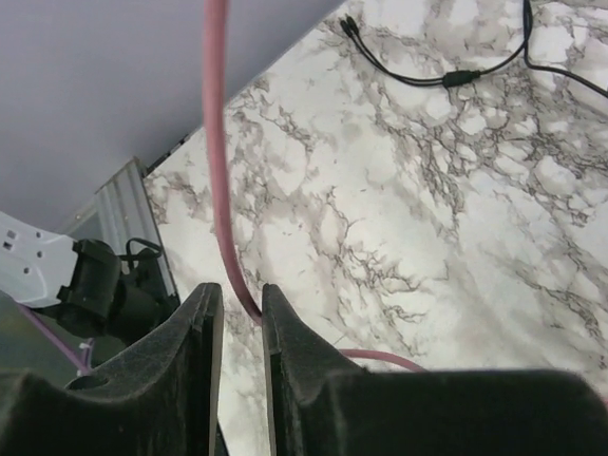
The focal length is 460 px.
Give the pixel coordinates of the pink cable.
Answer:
[219,137]

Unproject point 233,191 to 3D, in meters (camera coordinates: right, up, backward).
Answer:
(-0.089, 0.045, -0.568)

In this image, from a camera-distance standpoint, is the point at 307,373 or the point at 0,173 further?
the point at 0,173

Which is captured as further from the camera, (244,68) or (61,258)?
(244,68)

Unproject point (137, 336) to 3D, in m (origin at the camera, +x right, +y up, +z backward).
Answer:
(-0.188, -0.123, -0.500)

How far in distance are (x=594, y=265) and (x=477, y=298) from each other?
0.081 metres

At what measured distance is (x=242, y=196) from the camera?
556 mm

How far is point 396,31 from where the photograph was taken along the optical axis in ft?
1.820

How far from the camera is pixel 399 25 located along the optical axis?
556 mm

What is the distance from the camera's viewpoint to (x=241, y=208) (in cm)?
54.8

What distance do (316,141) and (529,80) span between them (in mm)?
217

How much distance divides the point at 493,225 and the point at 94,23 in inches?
20.33

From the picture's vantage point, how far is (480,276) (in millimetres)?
382

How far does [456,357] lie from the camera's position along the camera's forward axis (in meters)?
0.362

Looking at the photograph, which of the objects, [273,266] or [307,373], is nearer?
[307,373]

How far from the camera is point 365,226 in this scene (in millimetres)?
455

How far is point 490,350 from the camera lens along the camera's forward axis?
1.161 ft

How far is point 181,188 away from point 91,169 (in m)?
0.180
